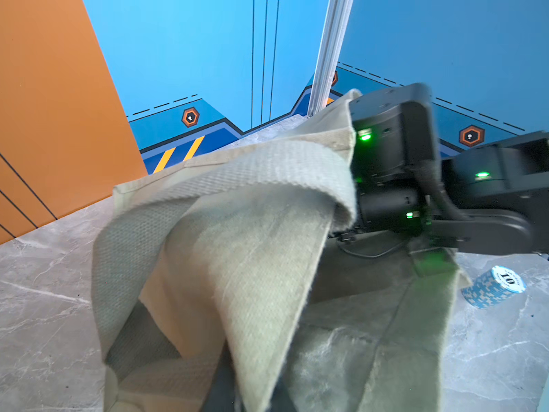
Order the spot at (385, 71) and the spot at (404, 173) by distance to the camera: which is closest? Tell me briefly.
The spot at (404, 173), by the look of it.
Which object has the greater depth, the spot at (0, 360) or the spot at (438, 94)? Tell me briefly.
My answer is the spot at (438, 94).
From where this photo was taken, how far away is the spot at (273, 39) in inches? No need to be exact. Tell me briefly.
Approximately 23 inches.
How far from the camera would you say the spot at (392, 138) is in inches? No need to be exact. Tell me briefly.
The spot at (392, 138) sits about 8 inches away.
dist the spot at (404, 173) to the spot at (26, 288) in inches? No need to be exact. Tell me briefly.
Straight line: 22 inches.
